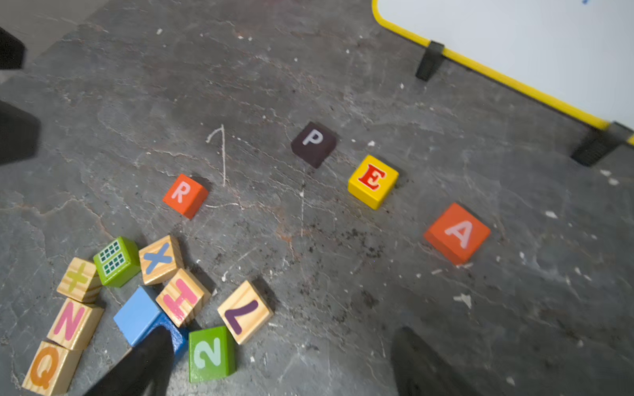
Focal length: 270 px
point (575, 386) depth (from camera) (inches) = 7.2
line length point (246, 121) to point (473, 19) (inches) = 8.6
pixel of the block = (456, 232)
